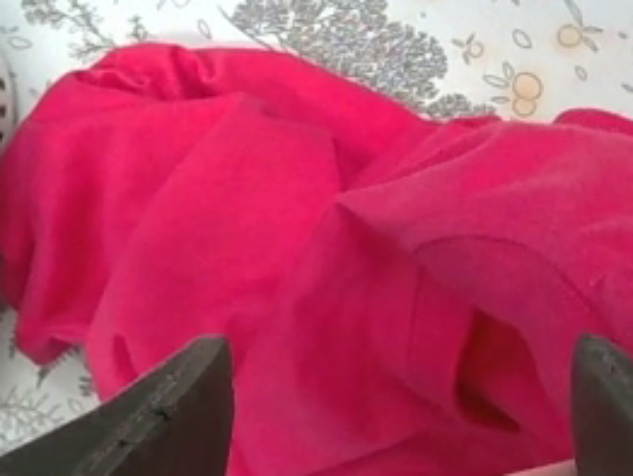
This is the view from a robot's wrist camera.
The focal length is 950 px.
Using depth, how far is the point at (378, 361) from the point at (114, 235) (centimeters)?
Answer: 11.5cm
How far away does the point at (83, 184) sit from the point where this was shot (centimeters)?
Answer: 35.0cm
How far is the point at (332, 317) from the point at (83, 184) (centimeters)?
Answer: 11.6cm
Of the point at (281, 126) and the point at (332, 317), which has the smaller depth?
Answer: the point at (332, 317)
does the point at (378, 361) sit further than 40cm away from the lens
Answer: nope
